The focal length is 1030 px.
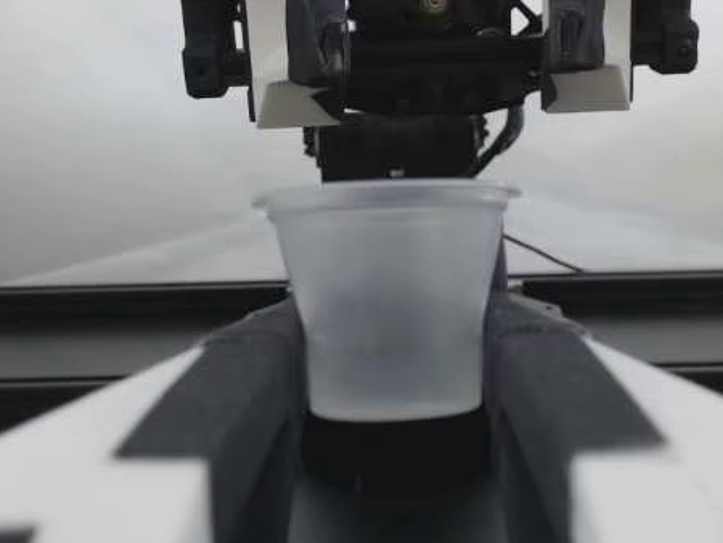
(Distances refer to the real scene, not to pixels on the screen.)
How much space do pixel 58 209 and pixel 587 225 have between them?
454mm

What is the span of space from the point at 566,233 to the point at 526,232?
0.036 m

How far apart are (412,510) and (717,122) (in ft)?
1.640

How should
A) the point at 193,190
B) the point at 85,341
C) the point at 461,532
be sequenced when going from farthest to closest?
the point at 193,190, the point at 85,341, the point at 461,532

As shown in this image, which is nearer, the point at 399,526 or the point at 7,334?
the point at 399,526

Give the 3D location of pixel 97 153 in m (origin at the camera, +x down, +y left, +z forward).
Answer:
(-0.099, 0.220, 0.869)

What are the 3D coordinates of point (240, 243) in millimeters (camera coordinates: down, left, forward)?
(-25, 106, 908)

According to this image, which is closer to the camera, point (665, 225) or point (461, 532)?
point (461, 532)

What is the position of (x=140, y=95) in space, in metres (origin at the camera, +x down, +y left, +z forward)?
(-0.146, 0.182, 0.857)

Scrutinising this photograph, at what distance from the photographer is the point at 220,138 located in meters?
0.876

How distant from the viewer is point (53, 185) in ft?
2.865

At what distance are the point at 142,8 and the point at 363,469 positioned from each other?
0.489 meters

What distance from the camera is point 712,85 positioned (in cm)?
80.8

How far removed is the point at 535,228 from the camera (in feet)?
2.989

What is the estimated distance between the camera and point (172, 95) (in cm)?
86.0

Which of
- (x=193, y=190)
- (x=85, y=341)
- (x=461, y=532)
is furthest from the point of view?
(x=193, y=190)

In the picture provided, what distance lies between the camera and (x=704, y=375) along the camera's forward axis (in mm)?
552

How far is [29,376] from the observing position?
0.598 meters

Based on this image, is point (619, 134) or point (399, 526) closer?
point (399, 526)

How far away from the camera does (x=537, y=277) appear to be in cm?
73.4

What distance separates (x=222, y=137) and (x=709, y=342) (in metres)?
0.442

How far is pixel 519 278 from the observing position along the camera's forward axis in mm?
735

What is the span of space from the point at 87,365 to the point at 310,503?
239 mm
